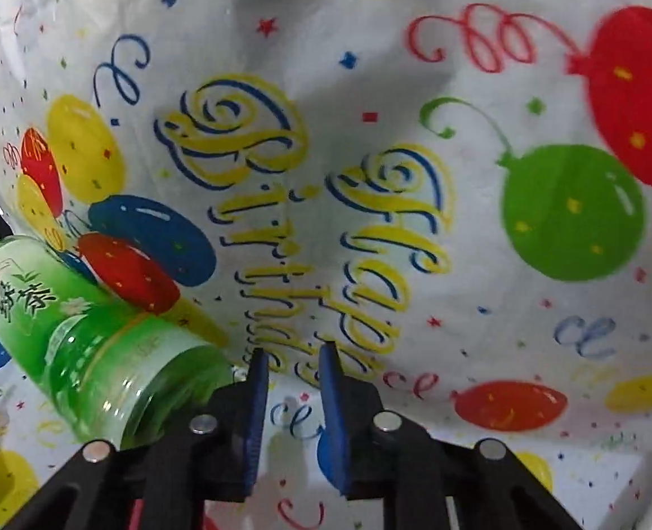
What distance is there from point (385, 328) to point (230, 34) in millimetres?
103

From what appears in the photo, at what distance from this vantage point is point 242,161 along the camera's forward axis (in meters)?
0.088

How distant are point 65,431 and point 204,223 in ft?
0.431

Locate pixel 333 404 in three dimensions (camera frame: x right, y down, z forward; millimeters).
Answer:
(3, 38, 90)

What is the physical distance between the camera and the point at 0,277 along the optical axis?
119 millimetres

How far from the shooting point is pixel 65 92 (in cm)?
8.5

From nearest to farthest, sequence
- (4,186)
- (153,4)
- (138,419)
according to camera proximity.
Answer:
(153,4)
(138,419)
(4,186)

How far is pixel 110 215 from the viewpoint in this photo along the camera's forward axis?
0.367 feet

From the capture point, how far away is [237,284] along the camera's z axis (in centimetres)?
12.4

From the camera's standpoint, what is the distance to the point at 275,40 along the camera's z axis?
2.58 inches

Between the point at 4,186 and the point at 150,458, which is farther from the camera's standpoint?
the point at 4,186

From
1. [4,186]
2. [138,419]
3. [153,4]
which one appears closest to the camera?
[153,4]

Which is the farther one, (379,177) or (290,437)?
(290,437)

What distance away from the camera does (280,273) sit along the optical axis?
118 millimetres

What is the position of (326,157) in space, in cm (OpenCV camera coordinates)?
(0.0, -2.7, 8.6)

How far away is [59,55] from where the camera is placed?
7.7 cm

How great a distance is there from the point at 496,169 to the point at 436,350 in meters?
0.071

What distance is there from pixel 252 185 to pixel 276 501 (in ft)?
0.406

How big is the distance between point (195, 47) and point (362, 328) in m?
0.105

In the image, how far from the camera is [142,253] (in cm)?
12.2

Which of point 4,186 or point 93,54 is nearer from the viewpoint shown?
point 93,54

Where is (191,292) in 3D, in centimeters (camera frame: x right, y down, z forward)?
(-5.4, 1.1, 13.2)

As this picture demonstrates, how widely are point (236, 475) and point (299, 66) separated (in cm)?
9.3
